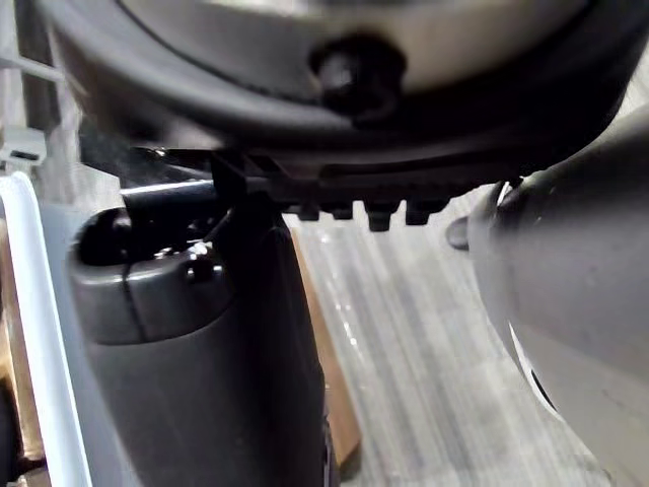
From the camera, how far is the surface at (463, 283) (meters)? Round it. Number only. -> 0.62
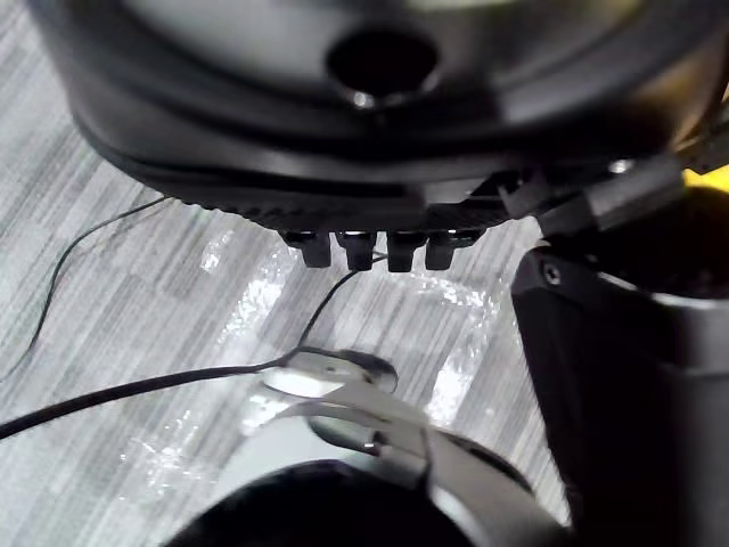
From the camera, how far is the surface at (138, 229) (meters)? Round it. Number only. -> 0.60
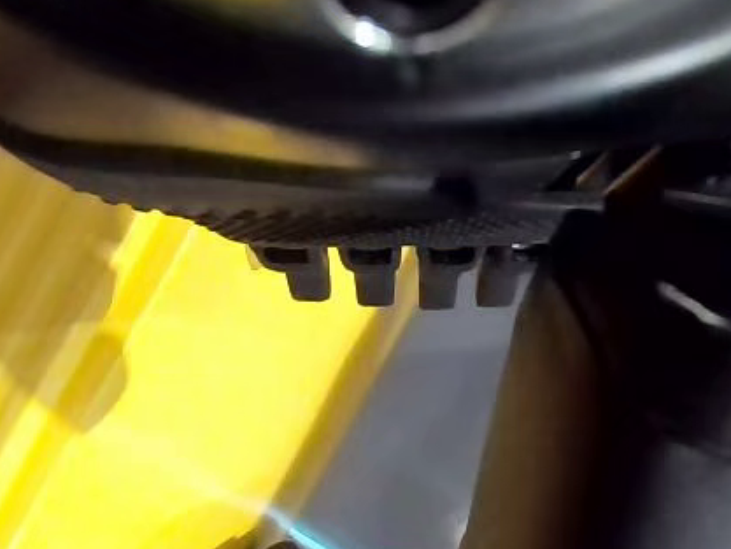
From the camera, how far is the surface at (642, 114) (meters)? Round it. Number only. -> 0.05
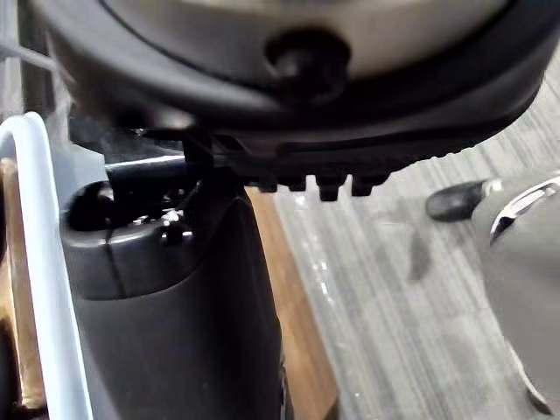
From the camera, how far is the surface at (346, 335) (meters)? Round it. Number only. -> 0.67
